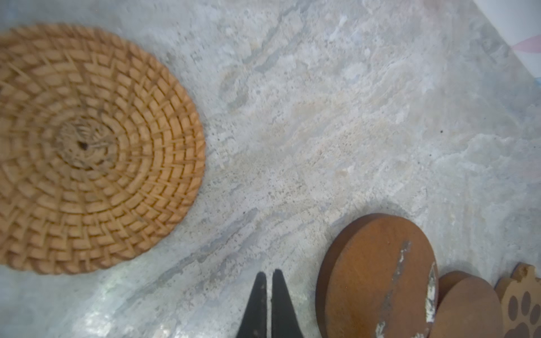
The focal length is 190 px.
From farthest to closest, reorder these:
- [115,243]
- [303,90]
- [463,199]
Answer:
[463,199], [303,90], [115,243]

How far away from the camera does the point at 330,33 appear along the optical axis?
13.8 cm

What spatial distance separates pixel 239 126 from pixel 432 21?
8.02 inches

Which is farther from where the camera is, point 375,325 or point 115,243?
point 375,325

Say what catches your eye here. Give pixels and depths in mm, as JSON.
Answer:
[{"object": "scratched wooden round", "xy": [377, 278], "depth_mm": 136}, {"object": "tan rattan coaster", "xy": [87, 146], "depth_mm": 90}]

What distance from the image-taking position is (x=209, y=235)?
111mm

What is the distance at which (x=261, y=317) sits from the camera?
65 millimetres

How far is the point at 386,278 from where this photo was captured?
138mm

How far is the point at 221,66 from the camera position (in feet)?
0.371

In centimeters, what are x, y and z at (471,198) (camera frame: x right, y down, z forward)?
(20.5, 2.3, 18.9)

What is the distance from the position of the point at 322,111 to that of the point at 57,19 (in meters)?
0.148

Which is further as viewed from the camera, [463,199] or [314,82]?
[463,199]

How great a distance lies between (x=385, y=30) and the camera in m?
0.154

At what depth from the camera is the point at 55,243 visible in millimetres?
85

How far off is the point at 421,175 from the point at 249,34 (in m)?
0.176

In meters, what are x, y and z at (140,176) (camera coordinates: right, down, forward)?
(-0.063, 0.001, 0.096)

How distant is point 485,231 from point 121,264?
1.035ft

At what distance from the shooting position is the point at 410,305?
5.78 inches
